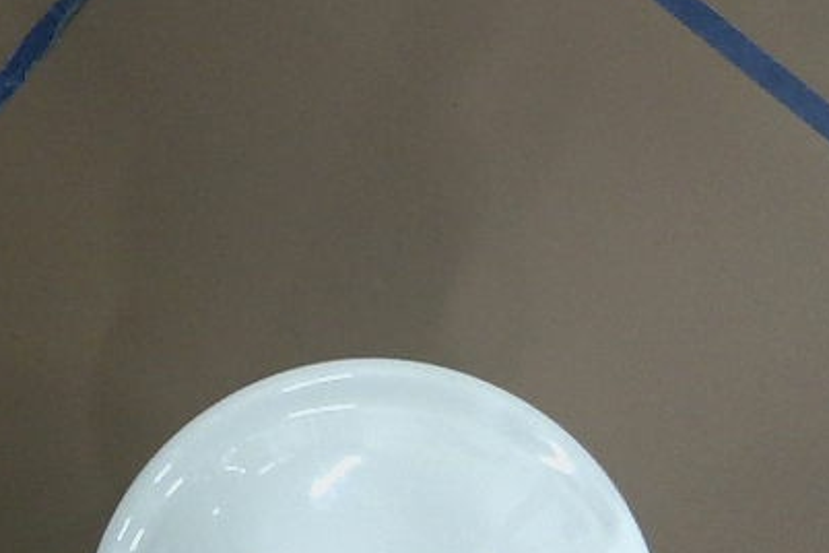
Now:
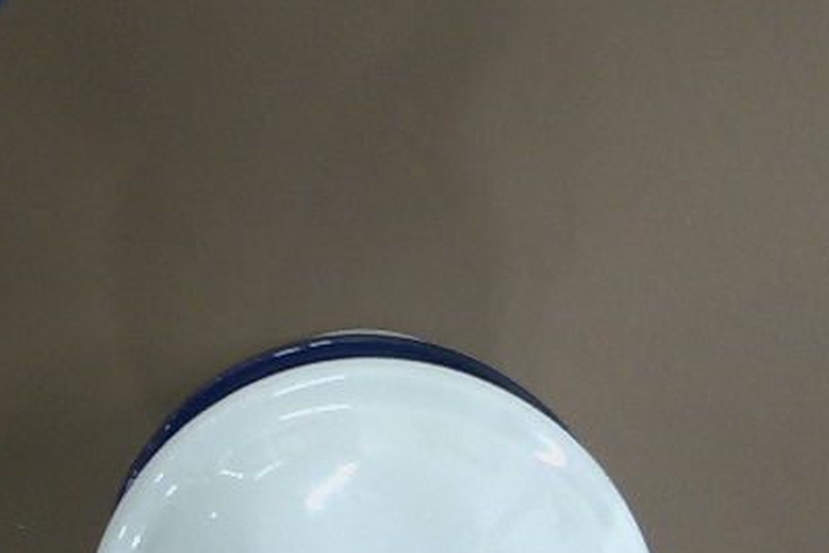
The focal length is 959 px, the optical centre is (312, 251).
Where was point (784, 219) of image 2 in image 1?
[720, 337]
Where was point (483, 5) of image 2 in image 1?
[443, 133]
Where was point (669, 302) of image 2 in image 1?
[614, 413]
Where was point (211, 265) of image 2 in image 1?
[183, 372]
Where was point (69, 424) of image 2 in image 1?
[42, 524]
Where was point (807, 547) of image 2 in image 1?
out of view
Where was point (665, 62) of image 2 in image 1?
[609, 190]
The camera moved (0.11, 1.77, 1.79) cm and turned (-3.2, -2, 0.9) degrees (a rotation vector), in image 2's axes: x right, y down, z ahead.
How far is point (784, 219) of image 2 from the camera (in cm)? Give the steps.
In image 1: (720, 337)
Lens distortion: small
With the camera's turn undone = (720, 337) rotated by (3.2, 2, -0.9) degrees = (760, 277)
Shift in y = 277 - 219 = 58 px
Pixels from centre = 277 - 251 = 26 px
Depth = (focal length × move down - pixels from centre × move ahead) / shift = (959 × 1.77 - 26 × 1.79) / 58 = (1697.43 - 46.54) / 58 = 1650.89 / 58 = 28.5 cm
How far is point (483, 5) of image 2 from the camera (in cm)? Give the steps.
In image 1: (443, 133)
Lens distortion: small
With the camera's turn undone = (443, 133) rotated by (3.2, 2, -0.9) degrees = (476, 75)
Shift in y = 75 - 5 = 70 px
Pixels from centre = 75 - 251 = -176 px
Depth = (focal length × move down - pixels from centre × move ahead) / shift = (959 × 1.77 - (-176) × 1.79) / 70 = (1697.43 - (-315.04)) / 70 = 2012.47 / 70 = 28.7 cm
